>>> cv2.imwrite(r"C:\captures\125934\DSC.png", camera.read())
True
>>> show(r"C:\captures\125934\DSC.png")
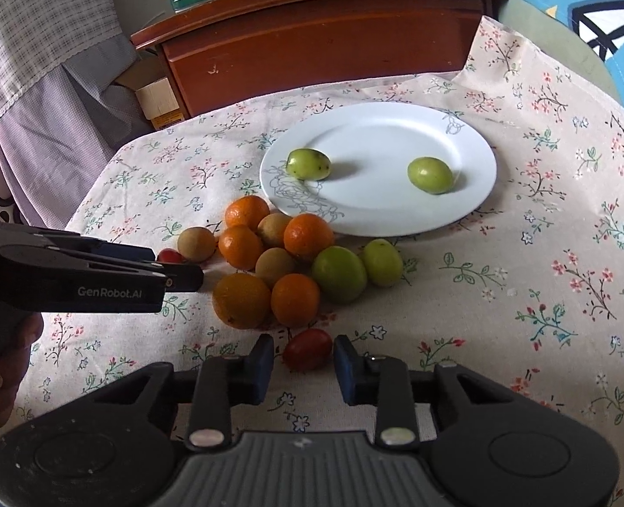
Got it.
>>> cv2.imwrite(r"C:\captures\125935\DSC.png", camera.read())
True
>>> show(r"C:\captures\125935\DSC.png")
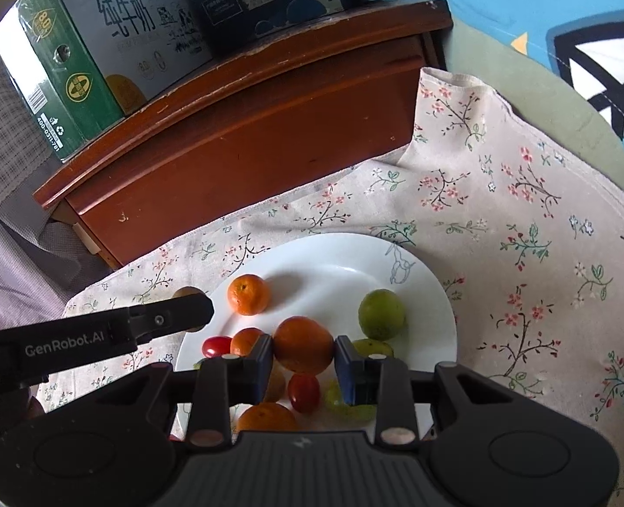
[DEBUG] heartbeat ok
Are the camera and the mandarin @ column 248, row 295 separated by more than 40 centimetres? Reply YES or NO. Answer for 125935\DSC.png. NO
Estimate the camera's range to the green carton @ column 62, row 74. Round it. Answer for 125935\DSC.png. About 21 centimetres from the camera.
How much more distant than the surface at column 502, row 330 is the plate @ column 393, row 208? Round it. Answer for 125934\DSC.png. It's 7 centimetres deeper.
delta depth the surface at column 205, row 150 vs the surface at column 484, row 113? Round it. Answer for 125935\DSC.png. Just about 7 centimetres.
